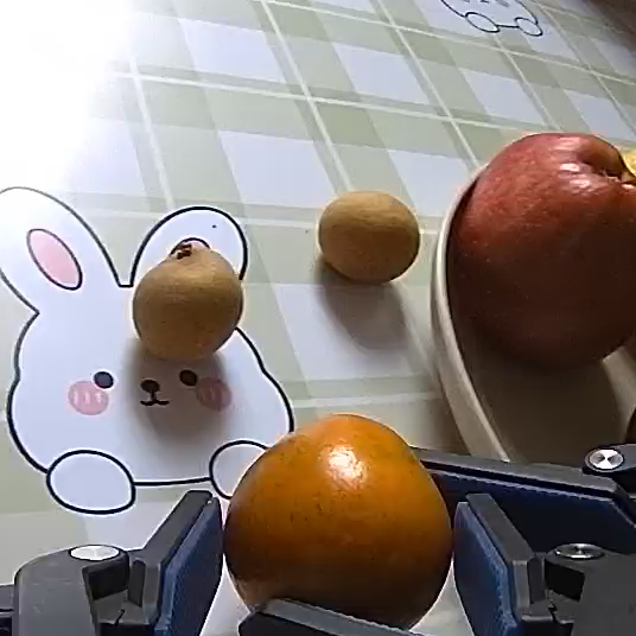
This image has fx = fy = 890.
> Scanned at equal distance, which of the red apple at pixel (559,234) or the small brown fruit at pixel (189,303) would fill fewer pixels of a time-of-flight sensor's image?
the small brown fruit
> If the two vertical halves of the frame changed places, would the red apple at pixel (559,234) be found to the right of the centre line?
no
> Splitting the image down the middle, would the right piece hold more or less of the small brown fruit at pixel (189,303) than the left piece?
less
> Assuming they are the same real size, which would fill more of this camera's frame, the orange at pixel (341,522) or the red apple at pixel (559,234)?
the orange
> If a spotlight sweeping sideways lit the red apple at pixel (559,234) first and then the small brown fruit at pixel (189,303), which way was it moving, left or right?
left
